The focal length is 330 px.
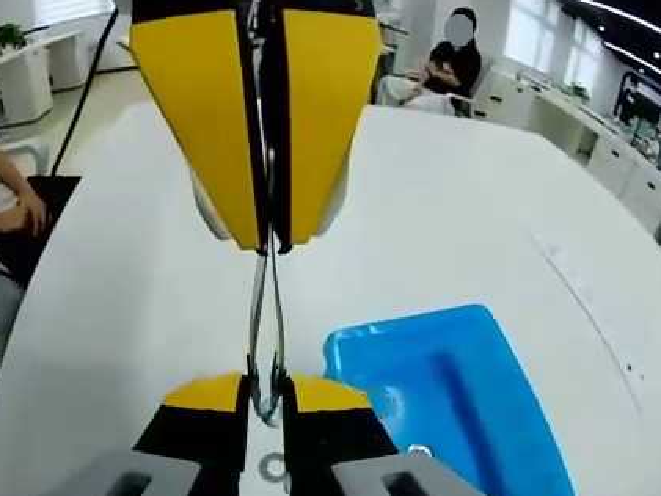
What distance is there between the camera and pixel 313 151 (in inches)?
2.31

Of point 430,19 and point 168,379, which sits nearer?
point 168,379

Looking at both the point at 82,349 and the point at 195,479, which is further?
the point at 82,349

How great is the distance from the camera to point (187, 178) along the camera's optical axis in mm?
357

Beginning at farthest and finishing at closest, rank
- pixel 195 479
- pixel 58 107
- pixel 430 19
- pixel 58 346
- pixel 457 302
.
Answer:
pixel 430 19 > pixel 58 107 > pixel 457 302 > pixel 58 346 > pixel 195 479

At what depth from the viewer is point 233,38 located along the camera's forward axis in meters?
0.049

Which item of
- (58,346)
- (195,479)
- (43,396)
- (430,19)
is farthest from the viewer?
(430,19)

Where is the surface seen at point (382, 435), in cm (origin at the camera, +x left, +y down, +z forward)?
(-1.5, 4.6, 7.2)

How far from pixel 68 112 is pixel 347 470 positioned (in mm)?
3565

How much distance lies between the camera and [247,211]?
0.192 ft

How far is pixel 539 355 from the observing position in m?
0.254

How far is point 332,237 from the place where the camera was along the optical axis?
32.3 centimetres

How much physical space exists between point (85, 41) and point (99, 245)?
4.366 meters

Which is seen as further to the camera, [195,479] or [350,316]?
[350,316]

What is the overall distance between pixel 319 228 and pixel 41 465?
218 mm

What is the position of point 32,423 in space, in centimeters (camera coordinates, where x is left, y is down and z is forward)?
(18.0, 12.0, 12.4)

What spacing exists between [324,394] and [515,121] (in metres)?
3.315

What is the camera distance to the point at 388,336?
0.630ft

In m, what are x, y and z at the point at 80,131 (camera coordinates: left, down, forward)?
(1.947, -0.923, 1.962)

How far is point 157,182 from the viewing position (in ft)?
1.114

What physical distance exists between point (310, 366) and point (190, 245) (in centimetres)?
15.2

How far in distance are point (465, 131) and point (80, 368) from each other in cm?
79.2

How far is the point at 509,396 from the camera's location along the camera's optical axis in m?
0.178
